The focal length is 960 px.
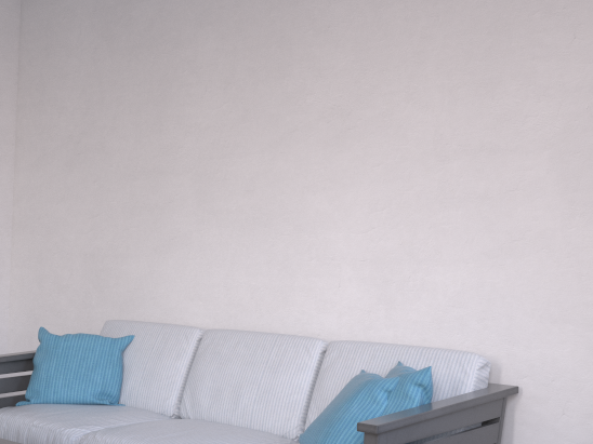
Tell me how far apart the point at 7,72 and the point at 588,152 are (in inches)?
134

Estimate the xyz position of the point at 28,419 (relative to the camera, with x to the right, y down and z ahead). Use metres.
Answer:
(-1.06, 0.78, 3.77)

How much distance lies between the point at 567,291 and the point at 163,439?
1.48 meters

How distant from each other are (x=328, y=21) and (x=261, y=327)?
1302mm

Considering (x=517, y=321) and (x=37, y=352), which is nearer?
(x=517, y=321)

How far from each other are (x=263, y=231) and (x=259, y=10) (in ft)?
3.16

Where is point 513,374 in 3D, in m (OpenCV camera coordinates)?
(0.74, 0.52, 3.28)

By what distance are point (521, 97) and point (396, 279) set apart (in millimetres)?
811

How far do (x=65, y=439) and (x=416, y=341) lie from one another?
1.37 m

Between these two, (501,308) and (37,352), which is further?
(37,352)

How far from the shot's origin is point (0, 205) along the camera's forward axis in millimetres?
5289

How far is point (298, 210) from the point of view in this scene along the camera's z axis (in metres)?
3.97

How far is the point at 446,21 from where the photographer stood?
355 cm

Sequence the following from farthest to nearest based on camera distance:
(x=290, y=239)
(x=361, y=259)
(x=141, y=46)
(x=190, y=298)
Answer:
1. (x=141, y=46)
2. (x=190, y=298)
3. (x=290, y=239)
4. (x=361, y=259)

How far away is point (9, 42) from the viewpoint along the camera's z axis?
535 centimetres

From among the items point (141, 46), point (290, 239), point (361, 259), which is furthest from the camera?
point (141, 46)

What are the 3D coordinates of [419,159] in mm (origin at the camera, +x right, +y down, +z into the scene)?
(458, -233, 3590)

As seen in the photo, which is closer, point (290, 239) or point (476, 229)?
point (476, 229)

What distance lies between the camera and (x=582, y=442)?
3096 millimetres

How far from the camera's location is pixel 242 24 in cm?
425

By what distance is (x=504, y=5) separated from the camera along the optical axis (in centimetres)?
340

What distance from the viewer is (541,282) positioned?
323cm

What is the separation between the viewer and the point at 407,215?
142 inches
